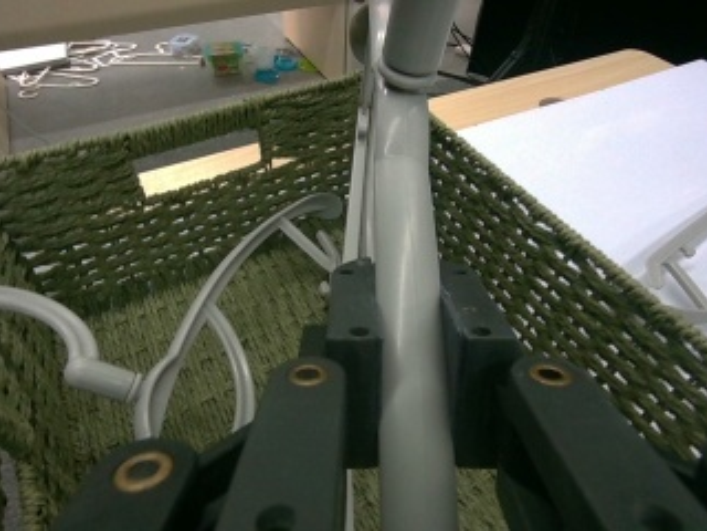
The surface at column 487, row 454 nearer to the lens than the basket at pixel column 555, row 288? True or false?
True.
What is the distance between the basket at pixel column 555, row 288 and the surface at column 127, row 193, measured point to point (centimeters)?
26
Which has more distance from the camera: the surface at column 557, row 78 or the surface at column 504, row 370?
surface at column 557, row 78
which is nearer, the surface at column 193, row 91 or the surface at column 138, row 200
surface at column 138, row 200
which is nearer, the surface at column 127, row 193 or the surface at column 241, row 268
surface at column 127, row 193
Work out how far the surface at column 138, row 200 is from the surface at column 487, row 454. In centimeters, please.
28
